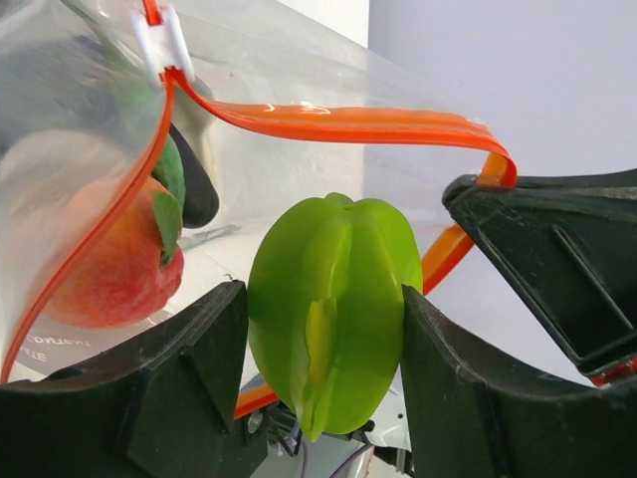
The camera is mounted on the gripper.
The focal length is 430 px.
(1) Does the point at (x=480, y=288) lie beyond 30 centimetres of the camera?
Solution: yes
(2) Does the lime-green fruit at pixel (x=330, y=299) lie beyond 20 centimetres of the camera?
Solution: no
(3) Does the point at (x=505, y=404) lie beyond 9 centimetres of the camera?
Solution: no
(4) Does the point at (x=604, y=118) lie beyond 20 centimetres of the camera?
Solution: yes
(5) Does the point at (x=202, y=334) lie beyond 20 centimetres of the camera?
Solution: no
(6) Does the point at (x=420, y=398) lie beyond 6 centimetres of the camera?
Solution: yes
